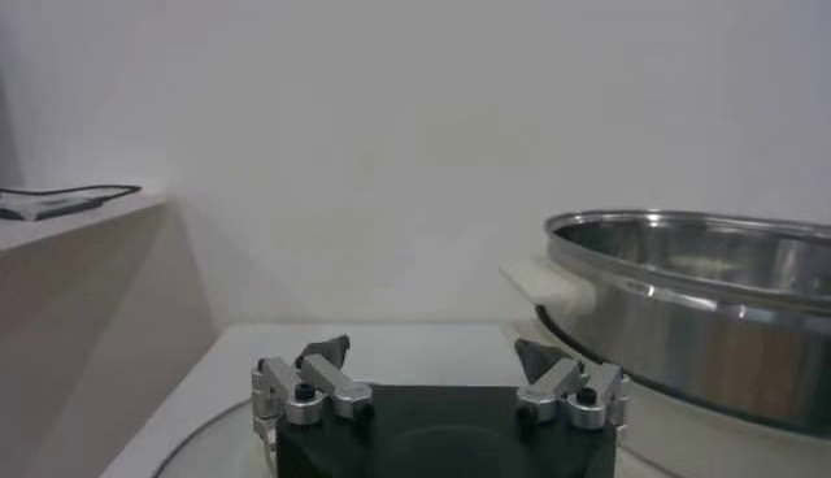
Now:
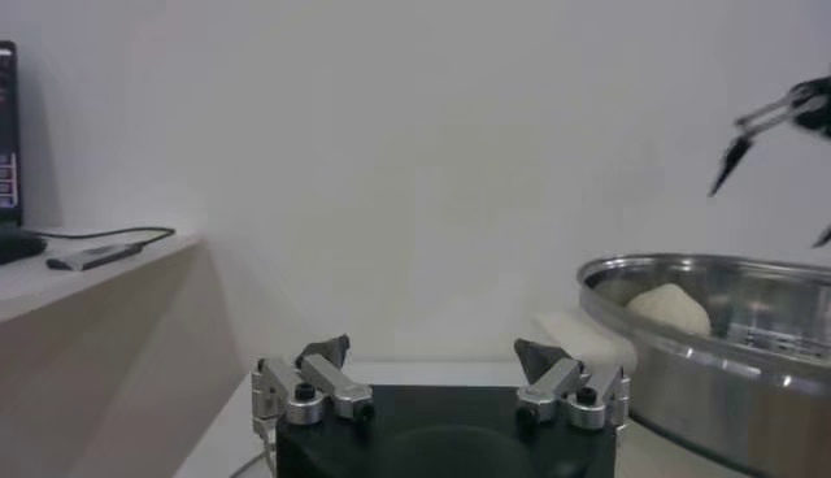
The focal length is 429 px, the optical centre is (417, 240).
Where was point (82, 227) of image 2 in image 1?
[41, 185]
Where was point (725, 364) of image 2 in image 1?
[684, 300]
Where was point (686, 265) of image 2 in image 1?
[653, 221]
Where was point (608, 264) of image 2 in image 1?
[577, 218]
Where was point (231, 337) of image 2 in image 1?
[203, 298]
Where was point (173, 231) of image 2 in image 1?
[139, 188]
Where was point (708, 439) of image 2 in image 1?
[662, 374]
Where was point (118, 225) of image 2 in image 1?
[81, 183]
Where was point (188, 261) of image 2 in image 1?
[157, 221]
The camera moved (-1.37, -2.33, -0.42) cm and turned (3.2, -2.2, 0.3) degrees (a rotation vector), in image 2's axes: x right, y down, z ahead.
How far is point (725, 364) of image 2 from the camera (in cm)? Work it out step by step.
Same point in image 1: (684, 300)
Lens distortion: small
With the camera's turn undone = (684, 300) rotated by (-3.2, 2.2, -0.3) degrees = (711, 325)
Shift in y = 325 - 364 = -39 px
Pixels from centre = 325 - 240 = 85 px
Depth = (focal length * move down - pixels from centre * move ahead) / shift = (429 * (-2.33) - 85 * (-0.42)) / (-39) = (-999.57 - (-35.7)) / (-39) = -963.87 / (-39) = 24.7 cm
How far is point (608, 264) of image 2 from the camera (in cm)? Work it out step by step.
Same point in image 1: (577, 218)
Lens distortion: small
With the camera's turn undone = (577, 218) rotated by (-3.2, 2.2, -0.3) degrees = (596, 241)
Shift in y = 241 - 264 = -23 px
Pixels from centre = 241 - 240 = 1 px
Depth = (focal length * move down - pixels from centre * move ahead) / shift = (429 * (-2.33) - 1 * (-0.42)) / (-23) = (-999.57 - (-0.42)) / (-23) = -999.15 / (-23) = 43.4 cm
